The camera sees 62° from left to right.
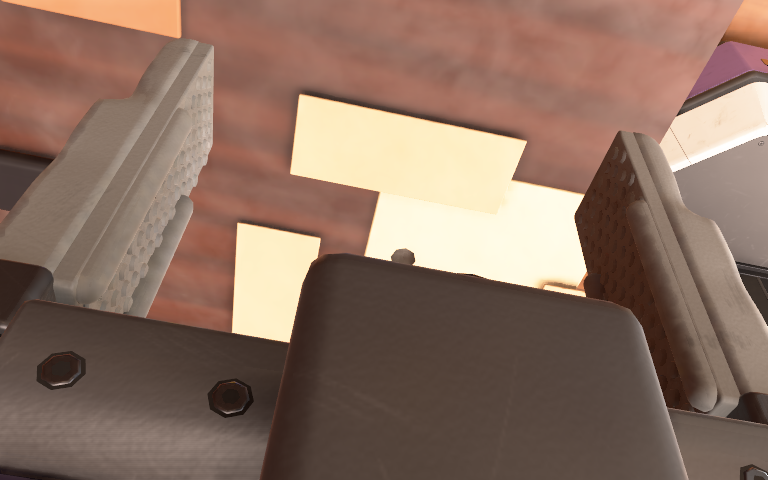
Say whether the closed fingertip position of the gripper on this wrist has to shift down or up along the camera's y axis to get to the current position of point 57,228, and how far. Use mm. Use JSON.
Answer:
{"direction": "down", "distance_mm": 24}

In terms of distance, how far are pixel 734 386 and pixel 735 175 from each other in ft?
3.419

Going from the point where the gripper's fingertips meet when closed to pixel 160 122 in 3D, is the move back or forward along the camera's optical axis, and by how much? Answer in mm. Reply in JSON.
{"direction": "back", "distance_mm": 38}

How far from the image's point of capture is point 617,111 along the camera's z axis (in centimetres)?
37.6

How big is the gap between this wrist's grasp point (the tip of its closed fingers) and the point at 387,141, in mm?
240

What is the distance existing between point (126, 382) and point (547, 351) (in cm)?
4.4

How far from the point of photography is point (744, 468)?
2.94 inches

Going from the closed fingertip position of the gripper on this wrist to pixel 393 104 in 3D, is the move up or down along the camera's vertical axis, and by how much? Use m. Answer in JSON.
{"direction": "up", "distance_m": 0.056}

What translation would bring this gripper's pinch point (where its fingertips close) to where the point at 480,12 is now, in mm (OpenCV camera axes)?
(46, -97, 186)

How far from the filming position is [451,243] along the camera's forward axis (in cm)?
45.2

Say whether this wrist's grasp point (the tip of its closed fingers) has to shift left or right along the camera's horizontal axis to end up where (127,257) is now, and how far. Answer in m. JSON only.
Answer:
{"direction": "left", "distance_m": 0.050}

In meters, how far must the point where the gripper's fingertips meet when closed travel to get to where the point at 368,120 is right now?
0.233

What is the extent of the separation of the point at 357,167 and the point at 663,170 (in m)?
0.282

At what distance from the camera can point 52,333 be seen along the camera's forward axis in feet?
0.229

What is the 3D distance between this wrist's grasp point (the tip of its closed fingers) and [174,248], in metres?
0.062

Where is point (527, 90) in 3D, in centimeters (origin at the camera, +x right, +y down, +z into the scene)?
(8.4, -8.7, 37.1)

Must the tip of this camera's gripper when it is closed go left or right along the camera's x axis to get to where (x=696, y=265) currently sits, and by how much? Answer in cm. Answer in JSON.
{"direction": "right", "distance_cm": 5.1}

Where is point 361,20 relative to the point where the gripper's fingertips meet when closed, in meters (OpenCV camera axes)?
(-0.018, -0.095, 0.194)

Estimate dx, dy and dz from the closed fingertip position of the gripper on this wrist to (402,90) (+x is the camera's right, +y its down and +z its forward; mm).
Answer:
(5, -63, 221)

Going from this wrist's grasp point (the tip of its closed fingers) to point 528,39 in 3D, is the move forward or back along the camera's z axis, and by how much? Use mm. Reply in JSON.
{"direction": "forward", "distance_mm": 195}
